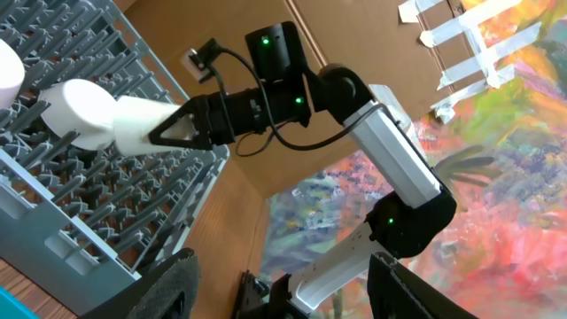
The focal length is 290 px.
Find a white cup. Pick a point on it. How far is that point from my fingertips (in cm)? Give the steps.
Where the fingertips would meet: pixel (281, 262), depth: about 9.5 cm
White cup: pixel (80, 112), depth: about 41.9 cm
Ahead = object depth - fingertip depth = 41.9 - 9.5 = 32.4 cm
Right of the fingertips: about -29.9 cm
Down from the fingertips: about -10.4 cm
Straight-line distance = sqrt(ahead^2 + right^2 + down^2) = sqrt(32.4^2 + (-29.9)^2 + (-10.4)^2) = 45.3 cm
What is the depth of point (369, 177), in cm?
107.1
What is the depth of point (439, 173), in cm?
105.5
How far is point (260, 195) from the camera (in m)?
1.104
